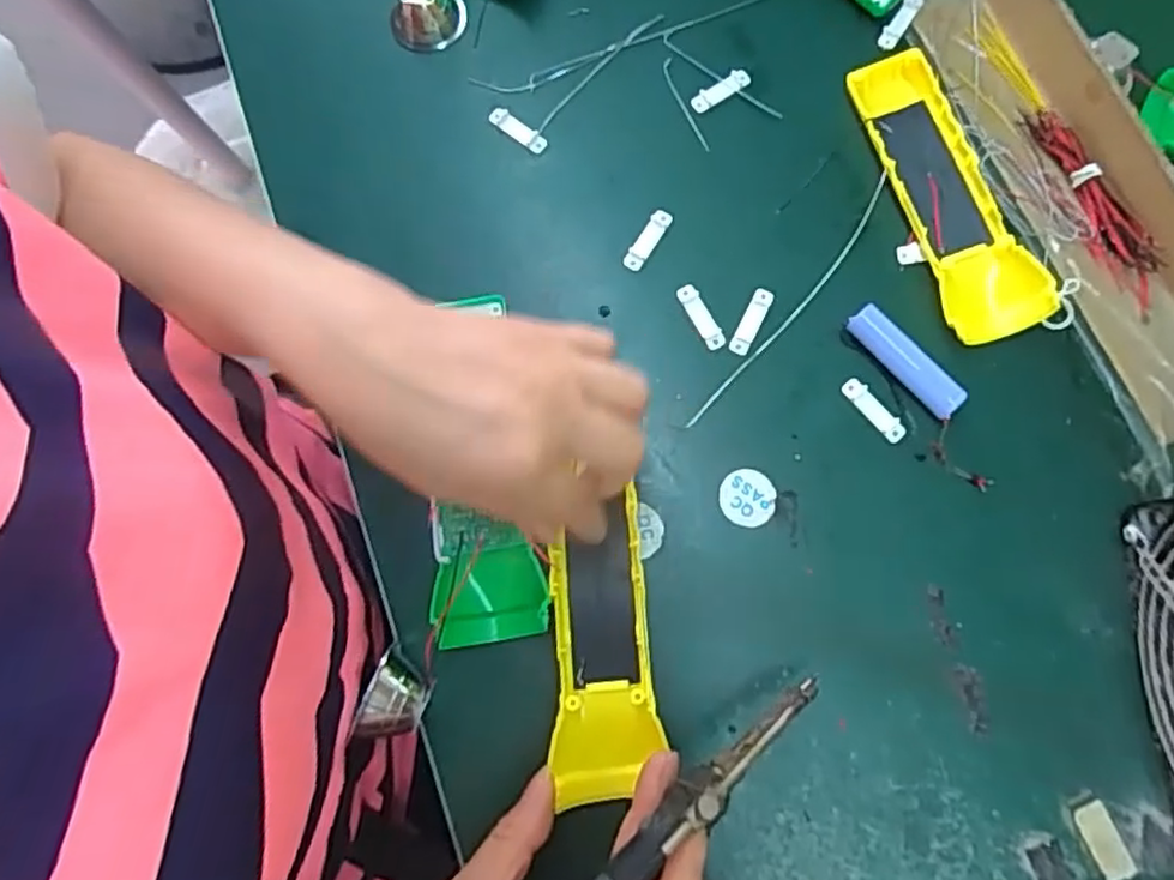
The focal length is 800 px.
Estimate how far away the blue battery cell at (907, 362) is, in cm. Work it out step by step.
Opposite edges: (855, 313), (957, 410)
Physical span ≈ 7.0 cm
Span in pixels = √((957 - 855)² + (410 - 313)²) = 141 px
Distance = focal length · physical span / span in pixels = 800 · 7.0 / 141 = 39.7 cm
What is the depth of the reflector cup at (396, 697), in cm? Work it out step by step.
Opposite edges: (399, 645), (353, 736)
Physical span ≈ 4.5 cm
Span in pixels = √((399 - 353)² + (736 - 645)²) = 102 px
Distance = focal length · physical span / span in pixels = 800 · 4.5 / 102 = 35.3 cm
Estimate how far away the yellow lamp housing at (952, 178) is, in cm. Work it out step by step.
Opposite edges: (894, 53), (1013, 335)
Physical span ≈ 16.3 cm
Span in pixels = √((1013 - 894)² + (335 - 53)²) = 306 px
Distance = focal length · physical span / span in pixels = 800 · 16.3 / 306 = 42.6 cm
